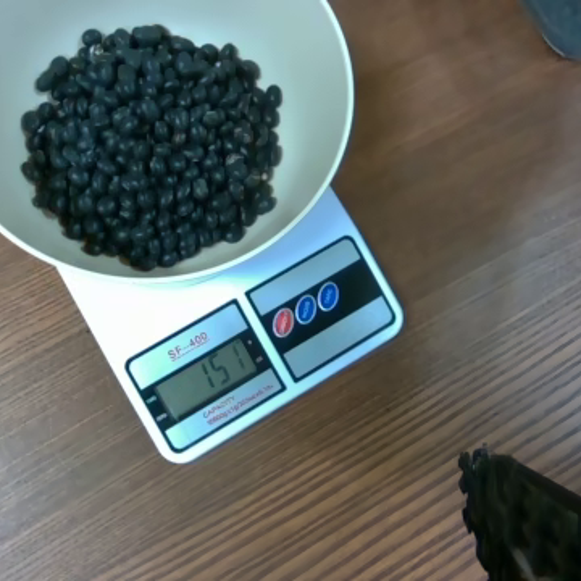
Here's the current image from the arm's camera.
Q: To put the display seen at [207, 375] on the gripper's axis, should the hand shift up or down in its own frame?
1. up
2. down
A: 2. down
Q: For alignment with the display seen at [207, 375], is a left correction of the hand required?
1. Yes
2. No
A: 1. Yes
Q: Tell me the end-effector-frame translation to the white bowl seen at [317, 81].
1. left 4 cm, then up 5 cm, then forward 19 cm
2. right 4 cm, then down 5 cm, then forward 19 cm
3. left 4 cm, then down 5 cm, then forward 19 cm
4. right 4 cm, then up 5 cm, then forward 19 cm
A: 4. right 4 cm, then up 5 cm, then forward 19 cm
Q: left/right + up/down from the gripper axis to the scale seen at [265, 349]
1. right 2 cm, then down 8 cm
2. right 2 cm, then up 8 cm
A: 1. right 2 cm, then down 8 cm
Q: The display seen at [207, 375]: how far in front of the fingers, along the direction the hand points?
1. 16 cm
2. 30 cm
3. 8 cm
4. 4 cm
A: 1. 16 cm
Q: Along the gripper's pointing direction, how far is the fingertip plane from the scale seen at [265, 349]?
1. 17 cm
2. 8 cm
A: 1. 17 cm
